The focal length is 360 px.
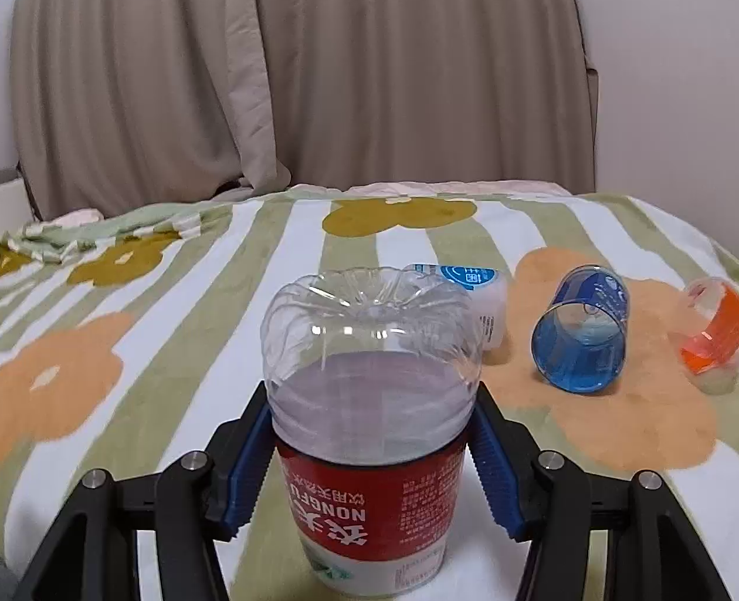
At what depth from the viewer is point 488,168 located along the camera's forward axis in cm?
88.0

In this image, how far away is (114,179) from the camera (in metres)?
0.84

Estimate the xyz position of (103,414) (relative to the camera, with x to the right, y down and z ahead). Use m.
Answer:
(-0.211, 0.091, 0.218)

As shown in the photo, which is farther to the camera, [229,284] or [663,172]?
[663,172]

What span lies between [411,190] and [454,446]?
0.80 meters

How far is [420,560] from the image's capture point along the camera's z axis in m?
0.10

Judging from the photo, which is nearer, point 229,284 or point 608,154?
point 229,284

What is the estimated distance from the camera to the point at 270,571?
12.2 centimetres

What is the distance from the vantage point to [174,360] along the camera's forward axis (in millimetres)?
275

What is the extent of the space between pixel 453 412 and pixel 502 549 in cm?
9.1

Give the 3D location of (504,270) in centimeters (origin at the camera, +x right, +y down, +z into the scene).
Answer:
(13.4, -3.0, 34.0)

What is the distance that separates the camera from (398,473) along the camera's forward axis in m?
0.08

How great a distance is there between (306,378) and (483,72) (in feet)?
3.15

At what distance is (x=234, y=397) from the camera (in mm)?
231

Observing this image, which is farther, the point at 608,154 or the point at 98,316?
the point at 608,154

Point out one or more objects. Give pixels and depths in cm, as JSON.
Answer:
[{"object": "white cup", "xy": [480, 290], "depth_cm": 22.6}, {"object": "blue cup", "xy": [583, 338], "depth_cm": 18.7}]

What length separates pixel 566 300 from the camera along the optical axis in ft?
0.65

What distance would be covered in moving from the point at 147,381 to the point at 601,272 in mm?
358
